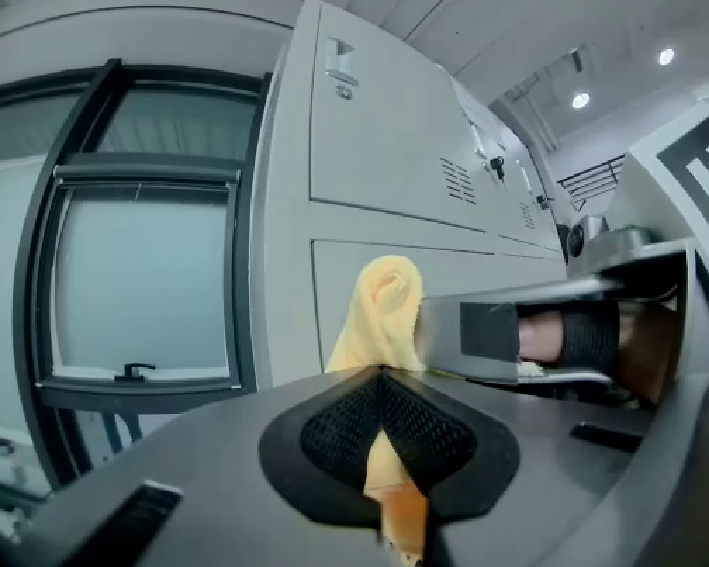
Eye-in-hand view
How far does the soft yellow cloth at (x=383, y=306) sit from the surface at (x=315, y=147)? Use mm.
~146 mm
What's the depth to the surface at (x=206, y=124)? Use mm.
~855 mm
Is it more than 40 mm from the camera to the soft yellow cloth at (x=383, y=306)? Yes or no?
yes
